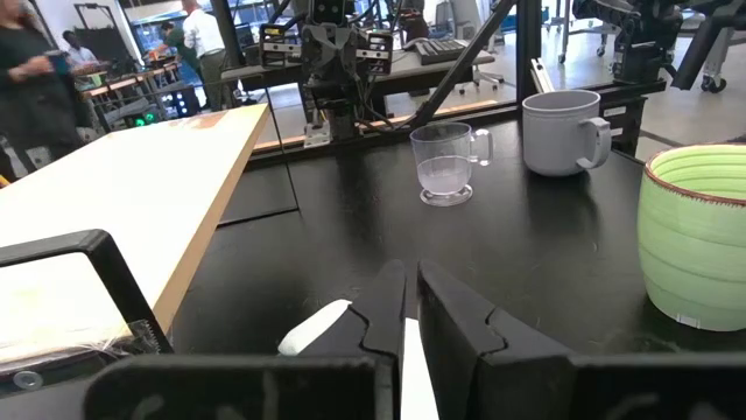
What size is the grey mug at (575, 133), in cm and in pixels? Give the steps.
Real size ≈ 9.9 cm
Edge pixels: (522, 133), (611, 133)
Size in the image = 611 − 522 = 89 px
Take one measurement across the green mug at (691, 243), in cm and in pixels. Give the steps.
Real size ≈ 12.1 cm
Edge pixels: (691, 146), (691, 326)
Size in the image = 326 − 146 = 180 px
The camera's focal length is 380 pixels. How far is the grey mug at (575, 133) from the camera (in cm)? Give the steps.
Depth = focal length × real size ÷ size in the image = 380 × 9.9 ÷ 89 = 42.3 cm
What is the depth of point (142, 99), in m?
4.163
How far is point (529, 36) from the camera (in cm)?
67.5
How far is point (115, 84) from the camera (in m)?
3.950
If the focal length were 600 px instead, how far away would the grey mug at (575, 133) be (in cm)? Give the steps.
Depth = focal length × real size ÷ size in the image = 600 × 9.9 ÷ 89 = 66.7 cm
